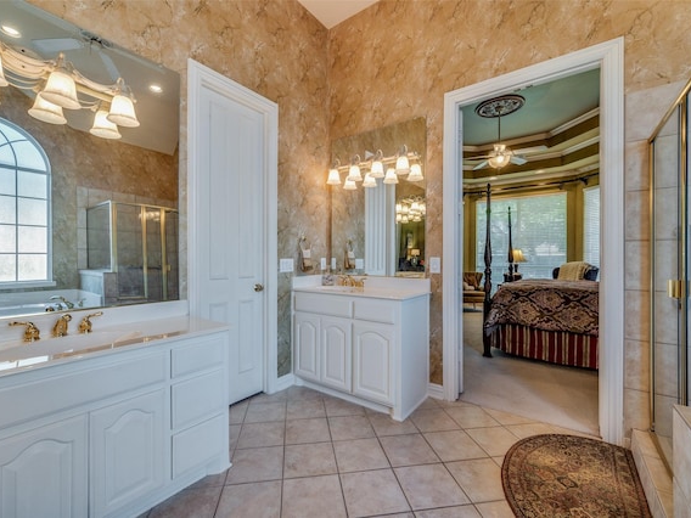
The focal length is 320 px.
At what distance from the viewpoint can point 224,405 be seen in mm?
1671

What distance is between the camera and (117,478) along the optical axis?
126 centimetres

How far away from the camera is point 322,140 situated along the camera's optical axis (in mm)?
3191

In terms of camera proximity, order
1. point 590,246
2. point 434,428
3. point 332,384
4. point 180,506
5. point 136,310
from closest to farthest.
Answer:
1. point 180,506
2. point 136,310
3. point 434,428
4. point 332,384
5. point 590,246

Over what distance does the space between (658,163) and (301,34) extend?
2867mm

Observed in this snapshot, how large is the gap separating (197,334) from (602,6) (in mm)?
3044

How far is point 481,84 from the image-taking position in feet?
7.89

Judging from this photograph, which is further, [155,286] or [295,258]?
[295,258]

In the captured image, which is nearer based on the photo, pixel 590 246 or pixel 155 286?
pixel 155 286

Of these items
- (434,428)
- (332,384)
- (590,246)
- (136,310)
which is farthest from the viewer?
(590,246)

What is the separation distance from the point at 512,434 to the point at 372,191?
2.17 metres

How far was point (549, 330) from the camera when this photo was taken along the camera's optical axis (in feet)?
11.3

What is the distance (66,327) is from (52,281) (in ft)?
0.75

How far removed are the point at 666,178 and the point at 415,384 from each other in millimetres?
1955

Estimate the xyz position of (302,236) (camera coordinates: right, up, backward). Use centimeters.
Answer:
(-41, 21, -294)

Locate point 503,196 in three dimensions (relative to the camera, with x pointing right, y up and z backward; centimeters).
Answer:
(346, 139, -715)

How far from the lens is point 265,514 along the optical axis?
140cm

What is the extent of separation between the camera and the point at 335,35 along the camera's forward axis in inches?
126

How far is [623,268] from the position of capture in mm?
1982

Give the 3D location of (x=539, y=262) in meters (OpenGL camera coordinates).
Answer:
(4.00, -0.06, -6.72)

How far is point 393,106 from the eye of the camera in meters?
2.84

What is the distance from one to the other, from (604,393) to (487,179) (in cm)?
566

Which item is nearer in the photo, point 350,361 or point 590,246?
point 350,361
